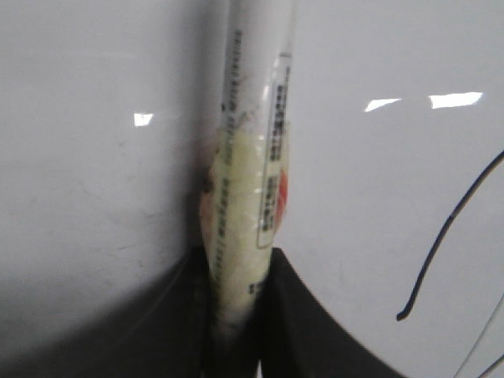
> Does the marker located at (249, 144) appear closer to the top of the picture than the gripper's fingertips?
Yes.
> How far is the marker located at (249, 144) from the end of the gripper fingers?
Around 5.2 cm to the marker located at (249, 144).
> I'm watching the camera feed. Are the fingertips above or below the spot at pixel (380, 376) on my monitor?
The fingertips appear above the spot at pixel (380, 376) in the image.
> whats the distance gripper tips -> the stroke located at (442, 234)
7.1 cm in a straight line.
